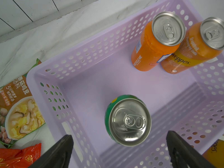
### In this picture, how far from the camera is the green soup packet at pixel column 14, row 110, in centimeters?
20.2 cm

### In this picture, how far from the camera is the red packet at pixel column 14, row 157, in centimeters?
18.9 cm

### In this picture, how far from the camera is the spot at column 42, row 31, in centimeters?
24.8 cm

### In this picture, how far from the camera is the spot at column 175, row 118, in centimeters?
23.2 cm

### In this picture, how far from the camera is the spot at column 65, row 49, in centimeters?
24.2 cm

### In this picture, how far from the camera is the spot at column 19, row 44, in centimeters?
23.9 cm

